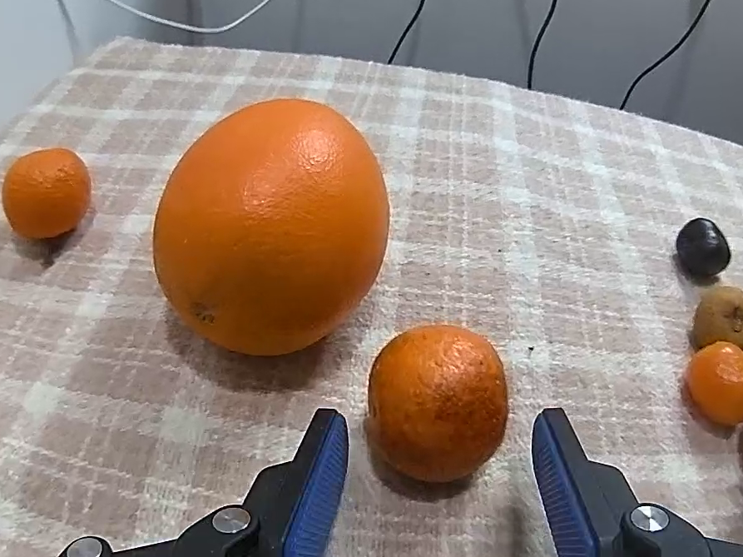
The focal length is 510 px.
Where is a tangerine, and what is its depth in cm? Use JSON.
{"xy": [438, 404], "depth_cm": 10.9}
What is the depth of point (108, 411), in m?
0.118
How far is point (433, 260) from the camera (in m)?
0.182
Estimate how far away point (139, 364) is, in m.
0.131
